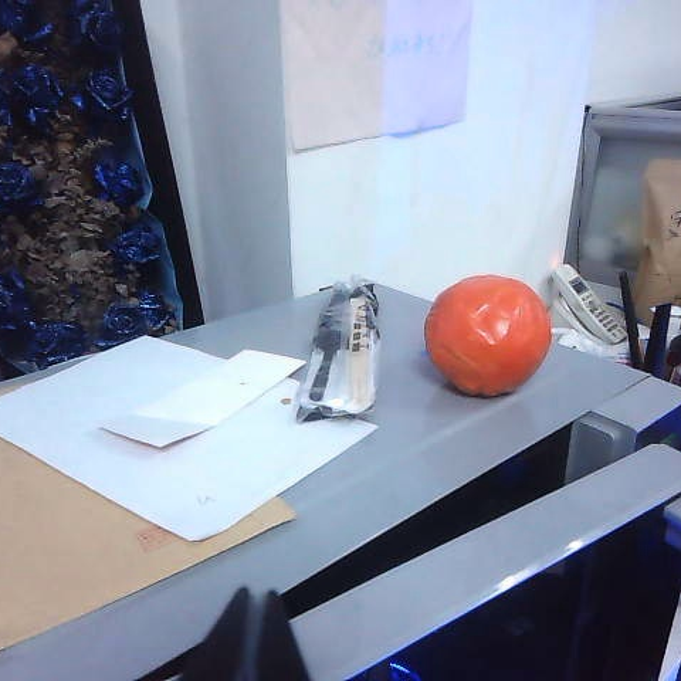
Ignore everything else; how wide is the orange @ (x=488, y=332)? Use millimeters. around 75 millimeters
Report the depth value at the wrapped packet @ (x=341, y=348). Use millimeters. around 455 millimeters
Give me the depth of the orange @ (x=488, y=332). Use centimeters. around 37.2 centimeters
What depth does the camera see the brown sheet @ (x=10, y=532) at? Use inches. around 11.7 inches
